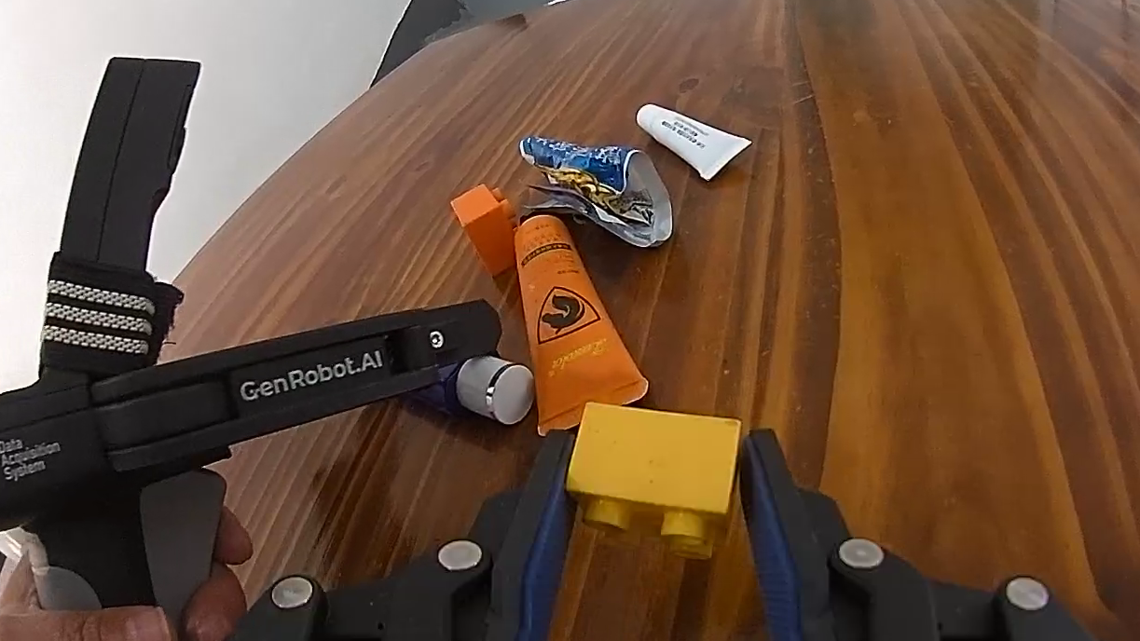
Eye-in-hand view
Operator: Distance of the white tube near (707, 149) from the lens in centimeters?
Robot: 27.1
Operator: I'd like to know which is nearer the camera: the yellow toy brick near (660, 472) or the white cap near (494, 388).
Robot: yellow toy brick
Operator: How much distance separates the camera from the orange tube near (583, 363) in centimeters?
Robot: 18.7
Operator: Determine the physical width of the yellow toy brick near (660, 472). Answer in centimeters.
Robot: 3.1
